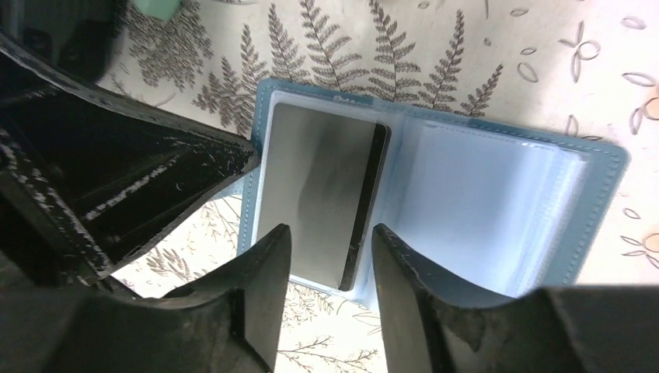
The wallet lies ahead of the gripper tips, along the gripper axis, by 1.2 centimetres.
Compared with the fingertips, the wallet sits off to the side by 7.0 centimetres to the right.
